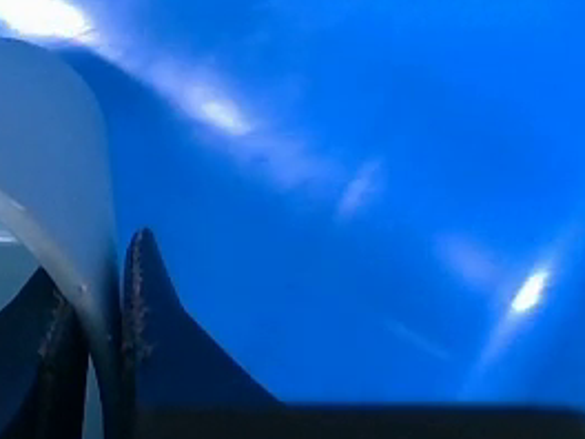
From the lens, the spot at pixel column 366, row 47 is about 31.7 cm away.
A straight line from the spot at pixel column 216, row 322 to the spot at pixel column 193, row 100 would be 8.3 cm long.
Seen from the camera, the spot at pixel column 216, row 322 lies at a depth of 32.8 cm.
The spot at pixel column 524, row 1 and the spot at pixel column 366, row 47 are 5.8 cm apart.
